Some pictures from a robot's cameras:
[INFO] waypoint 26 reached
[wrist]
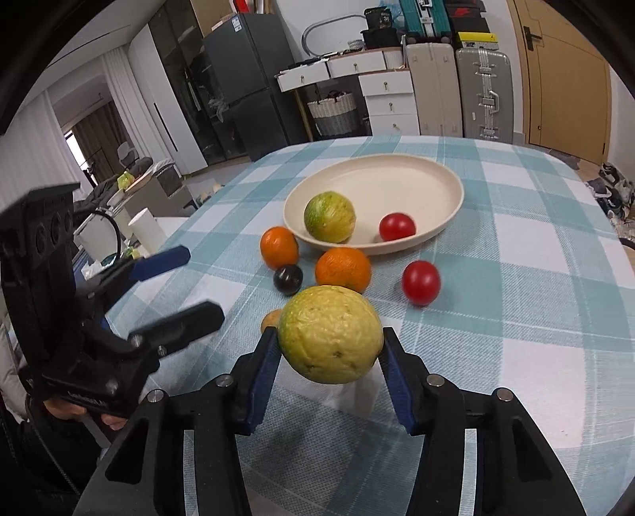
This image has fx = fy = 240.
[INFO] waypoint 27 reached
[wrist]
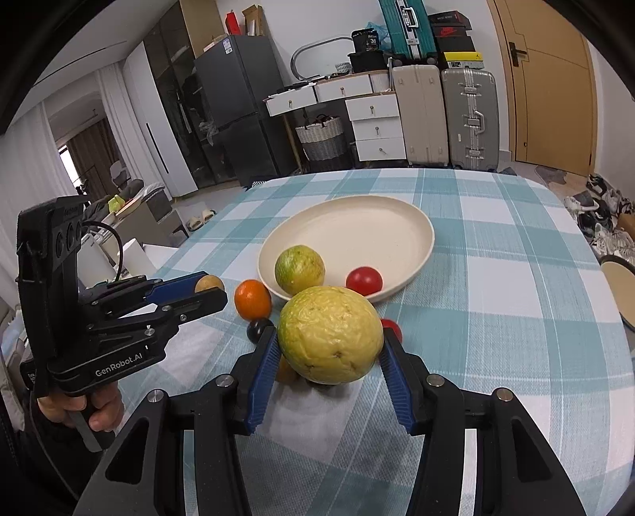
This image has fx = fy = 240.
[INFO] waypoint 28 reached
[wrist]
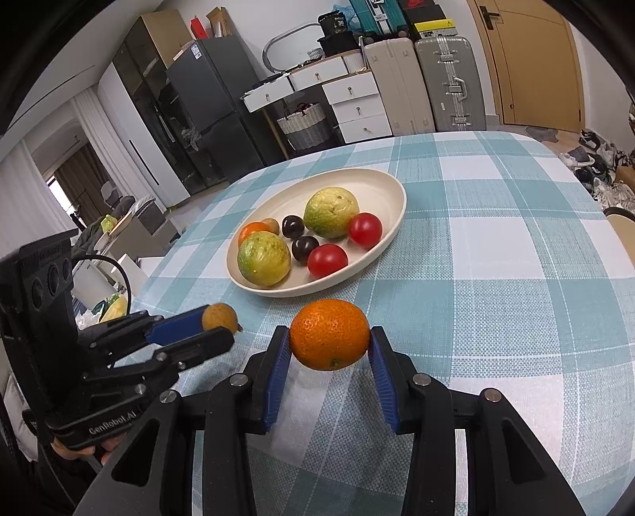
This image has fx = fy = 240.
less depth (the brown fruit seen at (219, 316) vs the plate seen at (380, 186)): The brown fruit
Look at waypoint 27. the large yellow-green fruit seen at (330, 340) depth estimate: 9.3 centimeters
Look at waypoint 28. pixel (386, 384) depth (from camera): 8.3 centimeters
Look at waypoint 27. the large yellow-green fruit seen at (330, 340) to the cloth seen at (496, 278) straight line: 19.8 centimeters
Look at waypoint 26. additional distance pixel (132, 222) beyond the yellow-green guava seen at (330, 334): 38.9 centimeters
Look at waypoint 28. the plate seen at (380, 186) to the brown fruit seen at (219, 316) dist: 21.1 centimeters
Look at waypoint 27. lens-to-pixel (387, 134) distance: 141.7 centimeters
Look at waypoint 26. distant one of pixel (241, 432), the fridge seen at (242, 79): The fridge seen at (242, 79)
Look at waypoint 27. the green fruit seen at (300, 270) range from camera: 20.8 centimeters
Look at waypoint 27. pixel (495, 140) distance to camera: 107.6 centimeters
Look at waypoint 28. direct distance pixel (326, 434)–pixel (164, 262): 44.9 centimeters
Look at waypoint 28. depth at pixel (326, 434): 12.2 centimeters
